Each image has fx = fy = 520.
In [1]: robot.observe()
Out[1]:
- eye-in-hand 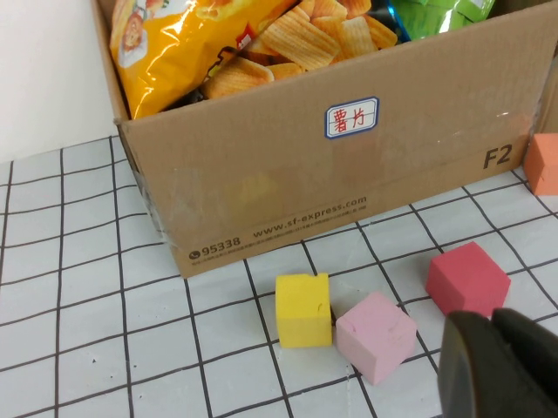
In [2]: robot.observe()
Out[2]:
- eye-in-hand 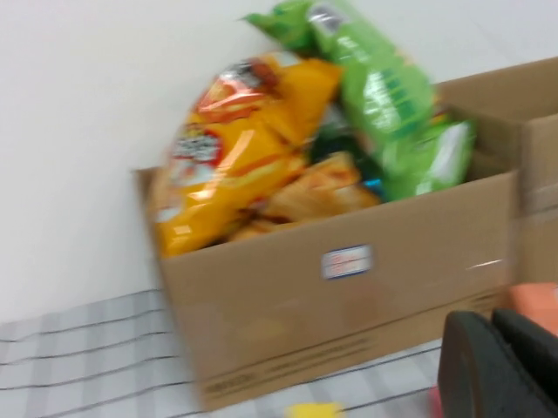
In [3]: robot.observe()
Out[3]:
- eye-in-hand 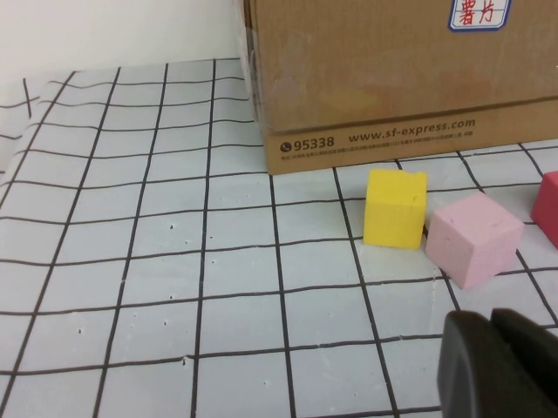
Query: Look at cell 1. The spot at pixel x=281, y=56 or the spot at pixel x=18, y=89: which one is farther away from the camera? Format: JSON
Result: {"answer": "spot at pixel x=18, y=89"}
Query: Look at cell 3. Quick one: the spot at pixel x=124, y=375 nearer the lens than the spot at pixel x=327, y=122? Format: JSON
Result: {"answer": true}
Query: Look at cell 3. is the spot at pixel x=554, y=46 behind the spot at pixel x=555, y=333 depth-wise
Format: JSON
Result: {"answer": true}
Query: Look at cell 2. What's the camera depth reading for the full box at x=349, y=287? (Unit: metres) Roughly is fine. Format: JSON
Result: {"answer_m": 0.43}
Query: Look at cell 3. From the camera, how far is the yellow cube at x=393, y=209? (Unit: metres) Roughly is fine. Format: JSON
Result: {"answer_m": 0.32}
